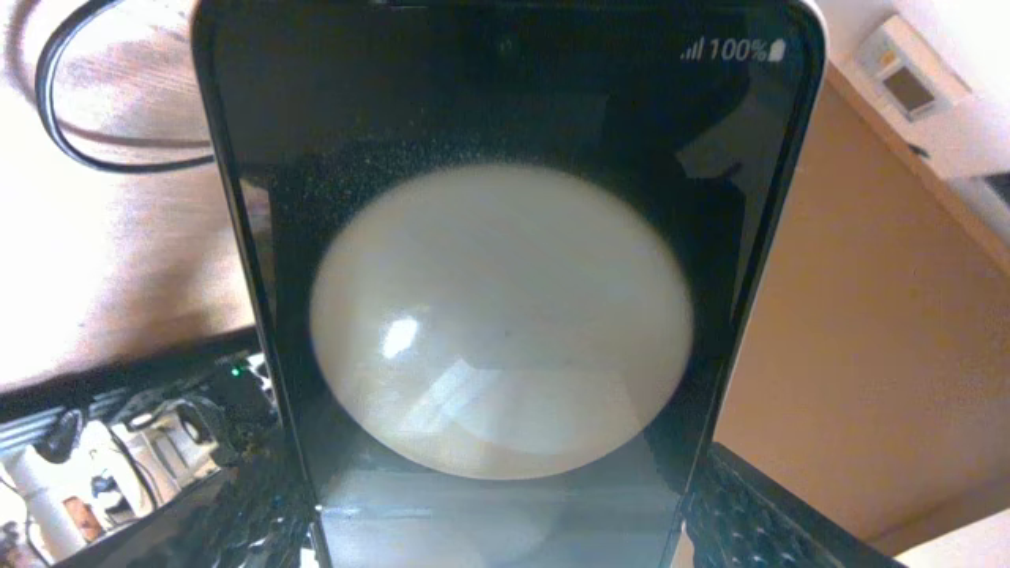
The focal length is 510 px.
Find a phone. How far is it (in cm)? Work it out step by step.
Position in the image: (507, 163)
Endpoints: (250, 283), (758, 283)
Size in the image = 758 - 250 = 508 px
True size ≈ 7.3 cm
Distance from the camera = focal length * true size / size in the image = 510 * 7.3 / 508 = 7.3 cm
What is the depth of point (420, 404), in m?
0.08
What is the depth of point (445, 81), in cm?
6.3
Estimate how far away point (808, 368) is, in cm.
80.6
